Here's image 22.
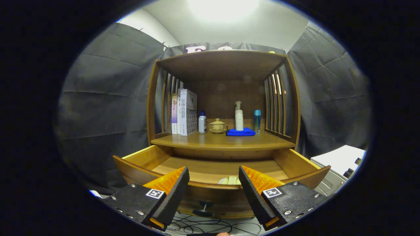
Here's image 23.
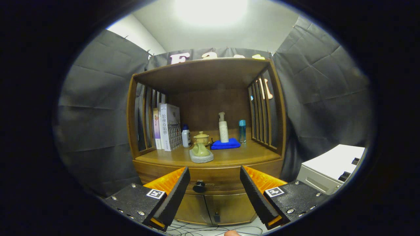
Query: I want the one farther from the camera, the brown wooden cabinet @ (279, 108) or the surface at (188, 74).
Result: the surface at (188, 74)
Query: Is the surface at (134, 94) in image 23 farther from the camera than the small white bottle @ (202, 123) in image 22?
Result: no
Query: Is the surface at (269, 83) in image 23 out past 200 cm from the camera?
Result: no
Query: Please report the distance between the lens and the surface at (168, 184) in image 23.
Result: approx. 9.2 cm
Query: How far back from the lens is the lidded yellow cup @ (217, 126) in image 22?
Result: approx. 54.6 cm
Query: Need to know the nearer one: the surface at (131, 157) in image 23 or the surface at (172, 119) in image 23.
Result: the surface at (172, 119) in image 23
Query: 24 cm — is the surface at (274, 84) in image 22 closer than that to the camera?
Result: no
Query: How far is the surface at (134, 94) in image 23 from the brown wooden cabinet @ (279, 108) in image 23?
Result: approx. 53.1 cm
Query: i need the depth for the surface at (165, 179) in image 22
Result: approx. 10.0 cm
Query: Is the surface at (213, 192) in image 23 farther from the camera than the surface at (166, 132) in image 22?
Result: no
